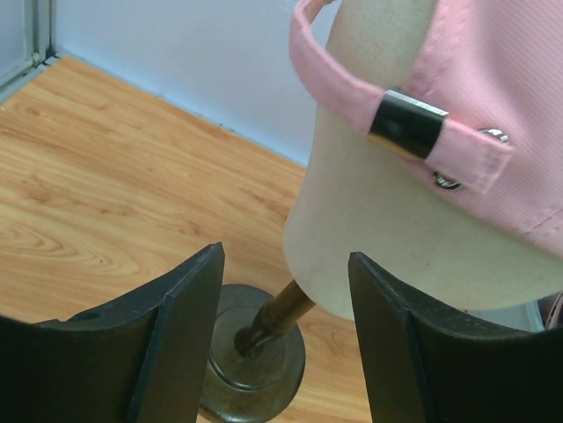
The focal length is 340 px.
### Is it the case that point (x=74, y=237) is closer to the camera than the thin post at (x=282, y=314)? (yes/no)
No.

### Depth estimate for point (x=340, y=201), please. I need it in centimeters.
~18.4cm.

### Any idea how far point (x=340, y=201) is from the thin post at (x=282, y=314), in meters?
~0.162m.

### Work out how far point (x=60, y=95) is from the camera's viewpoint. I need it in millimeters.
~502mm.

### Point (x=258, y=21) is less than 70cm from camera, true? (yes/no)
Yes.

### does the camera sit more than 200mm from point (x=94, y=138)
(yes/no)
Yes.

